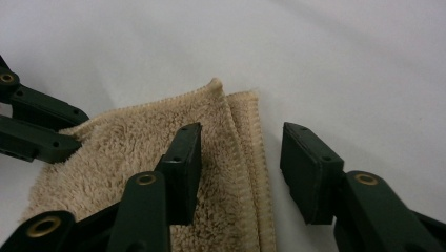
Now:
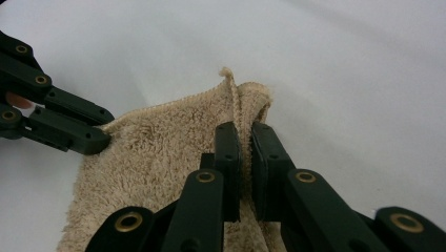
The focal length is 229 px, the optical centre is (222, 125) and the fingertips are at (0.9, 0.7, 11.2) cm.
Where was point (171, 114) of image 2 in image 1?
[148, 116]
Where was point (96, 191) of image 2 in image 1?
[55, 196]
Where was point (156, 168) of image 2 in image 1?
[124, 170]
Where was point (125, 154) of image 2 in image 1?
[92, 155]
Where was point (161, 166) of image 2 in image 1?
[130, 168]
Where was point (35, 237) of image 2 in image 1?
out of view
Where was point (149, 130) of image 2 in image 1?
[122, 130]
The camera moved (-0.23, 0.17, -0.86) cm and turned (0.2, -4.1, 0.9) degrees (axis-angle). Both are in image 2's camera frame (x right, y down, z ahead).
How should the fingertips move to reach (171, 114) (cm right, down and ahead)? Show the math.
Same point in image 1: (148, 116)
Lens distortion: small
Without the rotation = (148, 116) rotated by (-0.2, 4.1, -0.9) degrees = (166, 118)
Shift in x = 166 - 171 = -5 px, too small to triangulate
Depth: about 13.0 cm
Right of the camera = (x - centre x) * depth / focal length = (171 - 222) * 13.0 / 229 = -2.9 cm
Down from the camera = (y - centre y) * depth / focal length = (114 - 125) * 13.0 / 229 = -0.6 cm
From the fingertips = (right, down, depth) - fingertips = (-2.9, -0.6, 13.0) - (0.9, 0.7, 11.2) = (-3.8, -1.3, 1.8) cm
Would the fingertips close on that exact spot? no
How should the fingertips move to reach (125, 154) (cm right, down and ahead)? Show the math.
Same point in image 1: (92, 155)
Lens distortion: small
Without the rotation = (92, 155) rotated by (-0.2, 4.1, -0.9) degrees = (113, 157)
Shift in x = 113 - 125 = -12 px
Pixels from centre = 113 - 222 = -109 px
Depth = (focal length * move right - pixels from centre * move ahead) / shift = (229 * (-0.23) - (-109) * (-0.86)) / (-12) = (-52.67 - 93.74) / (-12) = -146.41 / (-12) = 12.2 cm
Right of the camera = (x - centre x) * depth / focal length = (125 - 222) * 12.2 / 229 = -5.2 cm
Down from the camera = (y - centre y) * depth / focal length = (154 - 125) * 12.2 / 229 = 1.5 cm
From the fingertips = (right, down, depth) - fingertips = (-5.2, 1.5, 12.2) - (0.9, 0.7, 11.2) = (-6.1, 0.8, 1.0) cm
Would the fingertips close on that exact spot? no
